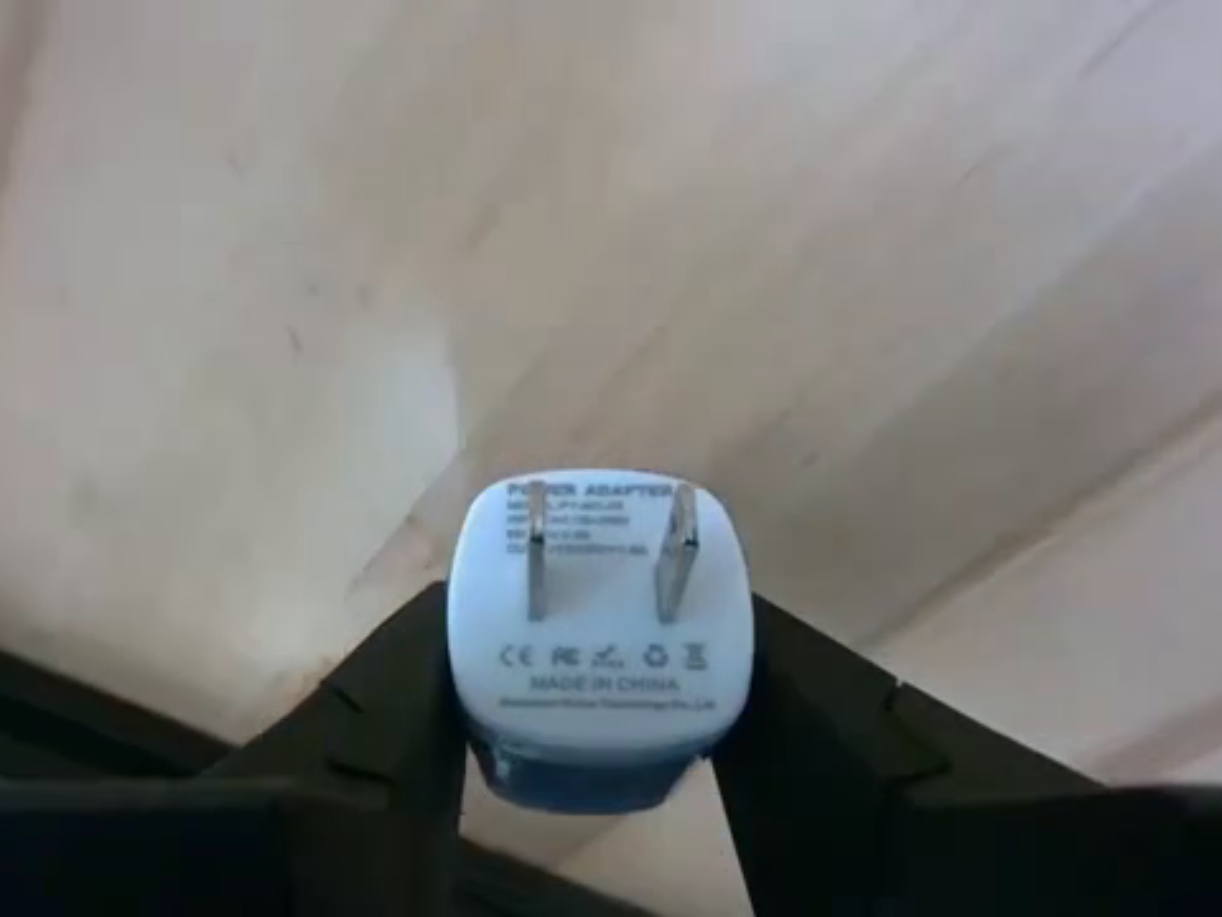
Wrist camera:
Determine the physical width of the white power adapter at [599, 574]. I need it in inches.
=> 1.2 in
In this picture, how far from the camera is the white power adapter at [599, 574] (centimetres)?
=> 8.4 cm
